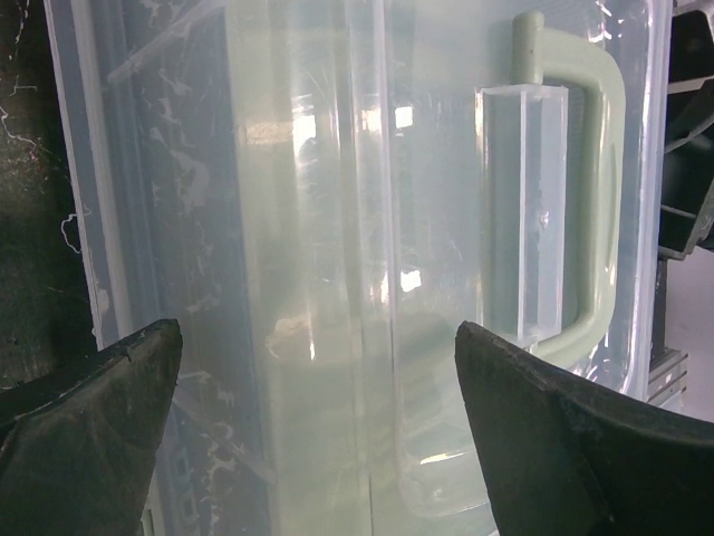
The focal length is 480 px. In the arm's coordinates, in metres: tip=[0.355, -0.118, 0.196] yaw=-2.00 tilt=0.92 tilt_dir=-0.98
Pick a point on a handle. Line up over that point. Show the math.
Handle: at (596, 201)
Where the gripper would land: (316, 329)
Error right in the picture ~ 0.097 m
Error up in the picture ~ 0.040 m
Picture right, in the arm's axes = (cos(yaw), sin(yaw)) = (cos(-2.00), sin(-2.00)) = (-0.416, -0.909)
Picture up, in the arm's axes = (-sin(yaw), cos(yaw)) = (0.909, -0.416)
Move = error right * picture right + error up * picture up = 0.097 * (-0.416, -0.909) + 0.040 * (0.909, -0.416) = (-0.004, -0.105) m
Goal = tip + move = (0.355, -0.118) + (-0.004, -0.105) = (0.351, -0.223) m
Distance to move = sqrt((-0.004)**2 + (-0.105)**2) = 0.105 m
Already lined up (within 0.02 m)? 0.105 >= 0.02, so no
